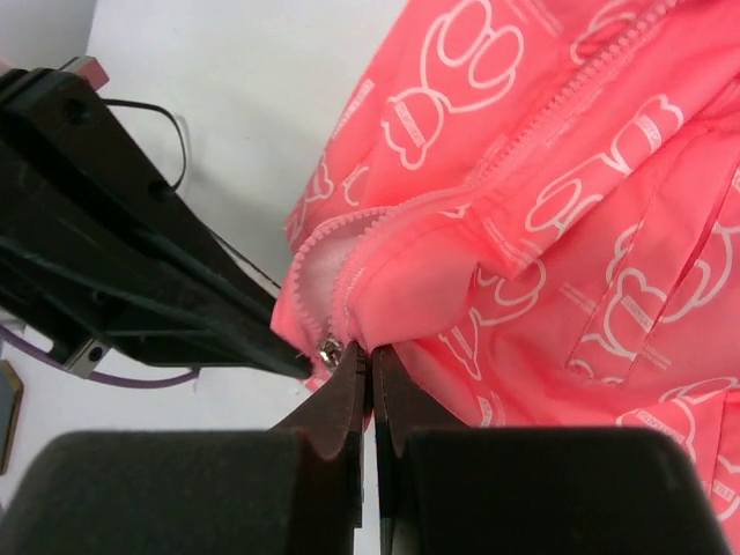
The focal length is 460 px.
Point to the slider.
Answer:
(332, 348)

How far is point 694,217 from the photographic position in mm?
182

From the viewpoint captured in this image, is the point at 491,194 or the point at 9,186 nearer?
the point at 9,186

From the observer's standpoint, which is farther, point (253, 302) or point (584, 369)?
point (584, 369)

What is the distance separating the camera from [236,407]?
38.8cm

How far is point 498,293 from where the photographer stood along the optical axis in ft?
0.735

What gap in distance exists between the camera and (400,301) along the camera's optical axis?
15.4 centimetres

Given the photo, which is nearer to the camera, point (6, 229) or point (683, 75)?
point (6, 229)

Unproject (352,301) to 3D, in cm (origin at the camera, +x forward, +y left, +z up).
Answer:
(15.3, 0.8, -0.7)

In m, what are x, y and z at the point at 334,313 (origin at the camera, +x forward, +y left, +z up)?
(0.165, 0.015, -0.012)

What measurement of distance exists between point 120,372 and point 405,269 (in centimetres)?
45.4

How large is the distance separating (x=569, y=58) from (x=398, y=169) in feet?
0.289

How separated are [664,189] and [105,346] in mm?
244

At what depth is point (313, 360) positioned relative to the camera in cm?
17.7

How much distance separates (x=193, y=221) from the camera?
0.168 meters

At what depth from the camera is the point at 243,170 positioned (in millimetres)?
380

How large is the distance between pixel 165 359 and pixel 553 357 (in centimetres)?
17.5

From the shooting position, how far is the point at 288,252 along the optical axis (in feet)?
1.160

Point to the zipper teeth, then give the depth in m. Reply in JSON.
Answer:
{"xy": [544, 116], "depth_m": 0.199}
